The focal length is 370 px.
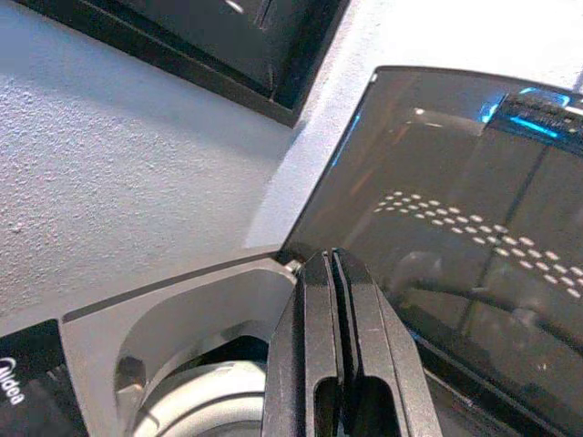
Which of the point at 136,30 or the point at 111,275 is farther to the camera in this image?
the point at 111,275

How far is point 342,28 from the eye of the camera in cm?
58.6

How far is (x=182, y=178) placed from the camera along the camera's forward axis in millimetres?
492

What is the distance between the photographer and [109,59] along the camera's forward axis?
13.92 inches

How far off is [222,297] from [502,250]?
0.927 ft

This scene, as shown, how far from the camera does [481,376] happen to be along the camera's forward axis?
372mm

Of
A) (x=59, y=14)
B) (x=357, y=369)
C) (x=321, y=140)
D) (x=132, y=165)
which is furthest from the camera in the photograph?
(x=321, y=140)

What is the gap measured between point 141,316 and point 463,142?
0.342 m

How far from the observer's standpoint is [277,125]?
0.606 metres

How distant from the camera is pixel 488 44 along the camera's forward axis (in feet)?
1.626

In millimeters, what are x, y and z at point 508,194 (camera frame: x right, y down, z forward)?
(211, -17, 357)

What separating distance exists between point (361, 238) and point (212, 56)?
285mm

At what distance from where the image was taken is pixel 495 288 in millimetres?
369

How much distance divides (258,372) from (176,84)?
0.357m

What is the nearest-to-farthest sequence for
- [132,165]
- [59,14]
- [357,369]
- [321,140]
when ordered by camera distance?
[357,369]
[59,14]
[132,165]
[321,140]

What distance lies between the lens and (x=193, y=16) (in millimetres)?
410

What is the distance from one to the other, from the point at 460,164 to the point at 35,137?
40.9 centimetres

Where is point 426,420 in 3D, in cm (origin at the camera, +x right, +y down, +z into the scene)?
(2.3, 3.6, 6.3)

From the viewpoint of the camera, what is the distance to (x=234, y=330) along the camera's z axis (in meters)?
0.396

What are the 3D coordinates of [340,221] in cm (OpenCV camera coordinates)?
(5.9, 1.2, 44.8)

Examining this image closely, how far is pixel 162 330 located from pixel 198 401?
14.2cm

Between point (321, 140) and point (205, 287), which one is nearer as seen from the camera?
point (205, 287)
